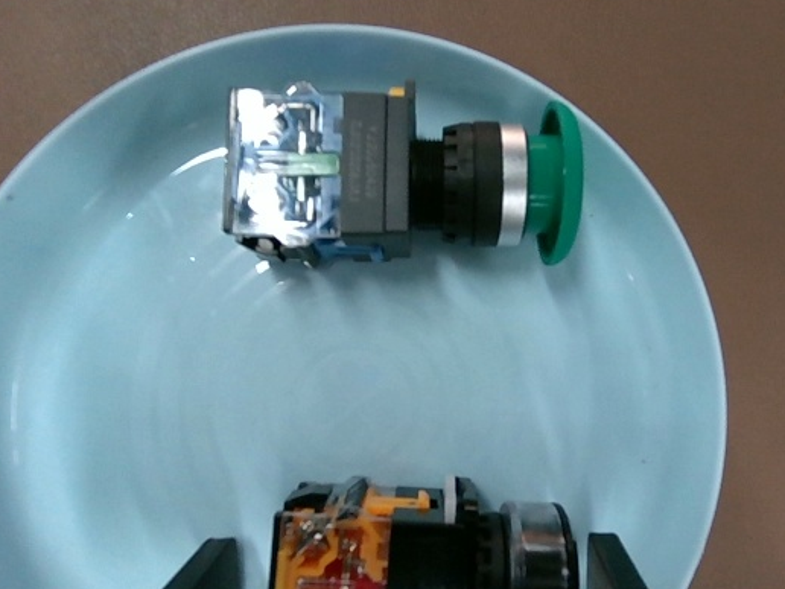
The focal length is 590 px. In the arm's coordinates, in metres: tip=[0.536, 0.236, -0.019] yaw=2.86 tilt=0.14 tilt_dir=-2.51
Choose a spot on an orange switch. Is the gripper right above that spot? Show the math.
Orange switch: at (397, 585)
Going straight down, the gripper lands at: (416, 547)
Gap right in the image ~ -0.005 m
Gap up in the image ~ 0.005 m (measured parallel to the ground, though from here the point appears below the landing spot)
Image right, in the arm's axes = (cos(yaw), sin(yaw)) = (cos(2.86), sin(2.86)) = (-0.961, 0.278)
Image up, in the arm's axes = (-sin(yaw), cos(yaw)) = (-0.278, -0.961)
Move = gap right * image right + gap up * image up = -0.005 * (-0.961, 0.278) + 0.005 * (-0.278, -0.961) = (0.003, -0.006) m
Goal = tip + move = (0.536, 0.236) + (0.003, -0.006) = (0.539, 0.230) m
Distance to move = sqrt(0.003**2 + (-0.006)**2) = 0.007 m
Lined up (within 0.02 m)? 0.007 < 0.02, so yes
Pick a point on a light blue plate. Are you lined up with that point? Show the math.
Light blue plate: at (99, 410)
Going straight down, the gripper lands at: (416, 547)
Gap right in the image ~ -0.079 m
Gap up in the image ~ 0.042 m
Image right, in the arm's axes = (cos(yaw), sin(yaw)) = (cos(2.86), sin(2.86)) = (-0.961, 0.278)
Image up, in the arm's axes = (-sin(yaw), cos(yaw)) = (-0.278, -0.961)
Move = gap right * image right + gap up * image up = -0.079 * (-0.961, 0.278) + 0.042 * (-0.278, -0.961) = (0.064, -0.062) m
Goal = tip + move = (0.536, 0.236) + (0.064, -0.062) = (0.600, 0.174) m
Distance to move = sqrt(0.064**2 + (-0.062)**2) = 0.089 m
Lined up (within 0.02 m)? 0.089 >= 0.02, so no
